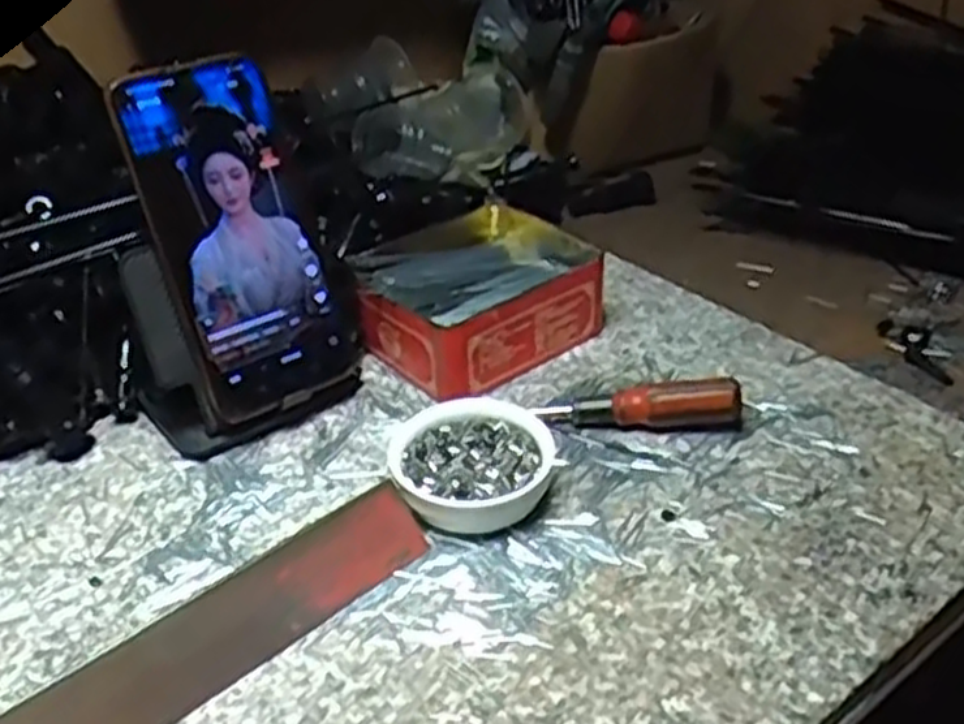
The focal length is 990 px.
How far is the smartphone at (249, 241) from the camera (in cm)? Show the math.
Edge pixels: (187, 62), (292, 406)
Physical size across the view ≈ 17.6 cm
Apparent size = √((292 - 187)² + (406 - 62)²) = 360 px
Depth = focal length × physical size / apparent size = 990 × 17.6 / 360 = 48.4 cm
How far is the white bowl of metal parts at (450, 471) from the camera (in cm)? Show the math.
Edge pixels: (385, 462), (557, 462)
Physical size across the view ≈ 7.8 cm
Apparent size = 557 - 385 = 172 px
Depth = focal length × physical size / apparent size = 990 × 7.8 / 172 = 44.9 cm
